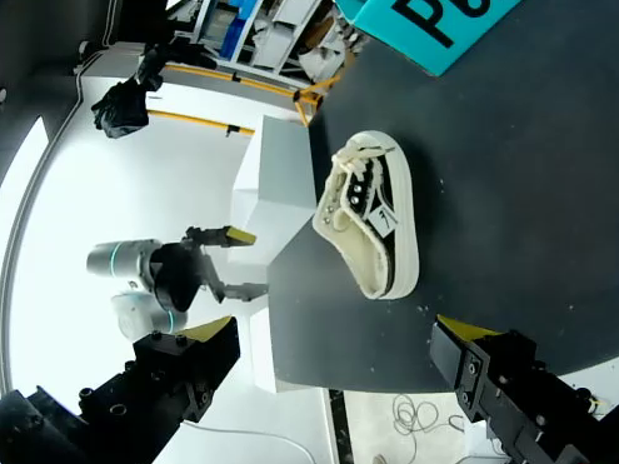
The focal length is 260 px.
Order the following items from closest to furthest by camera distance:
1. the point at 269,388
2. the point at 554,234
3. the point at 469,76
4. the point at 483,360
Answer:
1. the point at 483,360
2. the point at 554,234
3. the point at 469,76
4. the point at 269,388

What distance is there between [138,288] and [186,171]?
1.640m

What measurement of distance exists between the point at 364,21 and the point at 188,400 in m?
0.362

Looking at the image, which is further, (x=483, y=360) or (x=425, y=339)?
(x=425, y=339)

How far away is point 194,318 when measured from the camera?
1463 millimetres

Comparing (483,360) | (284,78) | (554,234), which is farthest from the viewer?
(284,78)

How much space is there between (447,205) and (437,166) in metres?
0.055

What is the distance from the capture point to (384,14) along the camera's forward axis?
0.221 metres

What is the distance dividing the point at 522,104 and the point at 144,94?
69.01 inches

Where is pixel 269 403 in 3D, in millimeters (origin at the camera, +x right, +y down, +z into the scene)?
(-284, 1087, 1417)

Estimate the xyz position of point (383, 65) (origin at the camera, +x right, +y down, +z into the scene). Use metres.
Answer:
(0.137, -0.329, 0.431)

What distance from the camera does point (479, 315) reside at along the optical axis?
0.729 feet

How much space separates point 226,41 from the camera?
1820 mm

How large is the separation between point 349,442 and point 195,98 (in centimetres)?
302.7

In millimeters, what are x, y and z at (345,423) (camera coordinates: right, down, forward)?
(218, 1369, 1511)

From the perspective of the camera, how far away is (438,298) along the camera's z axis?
0.278 meters

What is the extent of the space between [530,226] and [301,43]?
2733 millimetres

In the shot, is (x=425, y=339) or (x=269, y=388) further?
(x=269, y=388)

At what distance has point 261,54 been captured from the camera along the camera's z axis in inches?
75.23

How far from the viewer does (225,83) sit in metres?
2.096

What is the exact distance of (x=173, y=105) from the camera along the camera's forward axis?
1.871 metres

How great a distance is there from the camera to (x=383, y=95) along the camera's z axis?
0.422 meters

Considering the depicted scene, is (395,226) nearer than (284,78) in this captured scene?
Yes
